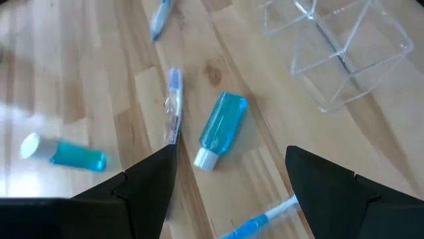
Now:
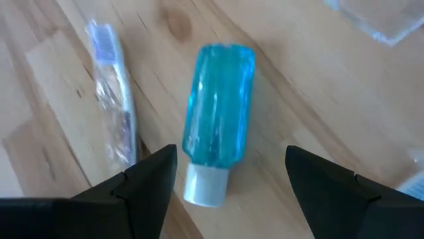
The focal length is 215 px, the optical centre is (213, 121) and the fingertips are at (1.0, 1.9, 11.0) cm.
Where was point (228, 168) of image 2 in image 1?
[219, 155]
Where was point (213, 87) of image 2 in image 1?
[222, 114]
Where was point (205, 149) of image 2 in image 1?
[209, 142]
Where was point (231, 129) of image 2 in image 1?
[223, 135]
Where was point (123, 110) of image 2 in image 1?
[175, 114]
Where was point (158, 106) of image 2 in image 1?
[193, 116]
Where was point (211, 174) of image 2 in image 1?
[210, 155]
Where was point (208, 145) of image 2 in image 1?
[211, 141]
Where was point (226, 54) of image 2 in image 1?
[233, 99]
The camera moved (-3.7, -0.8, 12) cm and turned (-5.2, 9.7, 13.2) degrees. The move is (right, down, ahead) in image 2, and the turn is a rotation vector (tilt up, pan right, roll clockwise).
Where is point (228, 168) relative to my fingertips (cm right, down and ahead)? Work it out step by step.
Same point in image 1: (219, 155)
Lens distortion: small
Without the rotation = (219, 155) rotated by (5.2, -9.7, -13.2) degrees = (188, 137)
Shift in x = 188 - 228 = -40 px
Pixels from centre = 188 - 213 = -25 px
Depth = (focal length * move right - pixels from centre * move ahead) / shift = (215 * (-3.7) - (-25) * 12) / (-40) = (-795.5 - (-300)) / (-40) = -495.5 / (-40) = 12.4 cm
Right of the camera = (x - centre x) * depth / focal length = (228 - 213) * 12.4 / 215 = 0.9 cm
Down from the camera = (y - centre y) * depth / focal length = (168 - 121) * 12.4 / 215 = 2.7 cm
Offset = (right, down, depth) - fingertips = (0.9, 2.7, 12.4) - (1.0, 1.9, 11.0) = (-0.1, 0.8, 1.4) cm
Would closing now pinch that exact spot? maybe
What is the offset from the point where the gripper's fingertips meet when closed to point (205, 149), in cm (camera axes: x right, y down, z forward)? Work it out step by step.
Same point in image 1: (209, 142)
Lens distortion: small
Without the rotation = (209, 142) rotated by (5.2, -9.7, -13.2) degrees = (175, 127)
Shift in x = 175 - 205 = -30 px
Pixels from centre = 175 - 213 = -38 px
Depth = (focal length * move right - pixels from centre * move ahead) / shift = (215 * (-3.7) - (-38) * 12) / (-30) = (-795.5 - (-456)) / (-30) = -339.5 / (-30) = 11.3 cm
Right of the camera = (x - centre x) * depth / focal length = (205 - 213) * 11.3 / 215 = -0.4 cm
Down from the camera = (y - centre y) * depth / focal length = (149 - 121) * 11.3 / 215 = 1.5 cm
Offset = (right, down, depth) - fingertips = (-0.4, 1.5, 11.3) - (1.0, 1.9, 11.0) = (-1.4, -0.4, 0.3) cm
Would closing now pinch that exact spot? yes
